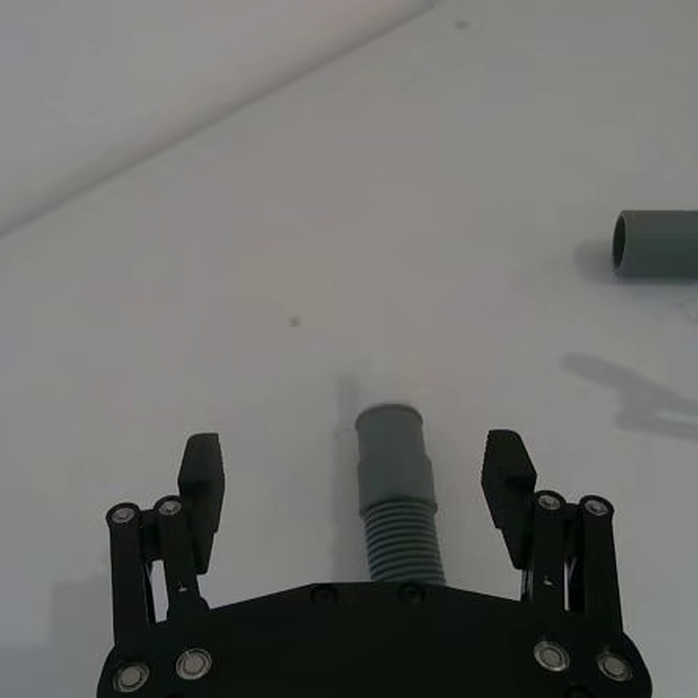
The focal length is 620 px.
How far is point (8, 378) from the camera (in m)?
0.28
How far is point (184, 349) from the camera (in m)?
0.28
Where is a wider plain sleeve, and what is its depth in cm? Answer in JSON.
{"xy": [664, 246], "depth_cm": 26.9}
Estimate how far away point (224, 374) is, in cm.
27.1
